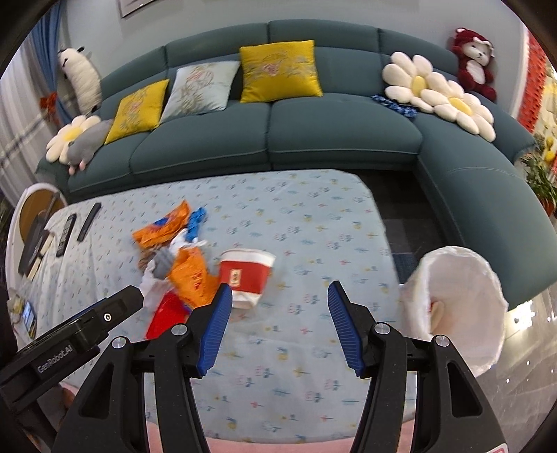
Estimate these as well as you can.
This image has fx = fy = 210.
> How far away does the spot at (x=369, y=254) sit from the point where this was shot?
It's 0.360 m away.
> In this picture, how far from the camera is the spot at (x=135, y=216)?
About 0.472 m from the camera.
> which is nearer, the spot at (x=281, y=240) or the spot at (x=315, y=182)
The spot at (x=281, y=240) is nearer the lens.
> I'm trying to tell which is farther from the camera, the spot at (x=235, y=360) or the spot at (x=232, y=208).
It would be the spot at (x=232, y=208).
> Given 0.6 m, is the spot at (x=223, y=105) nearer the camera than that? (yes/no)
no
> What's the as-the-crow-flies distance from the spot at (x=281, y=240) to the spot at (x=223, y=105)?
Estimated: 0.908 m.
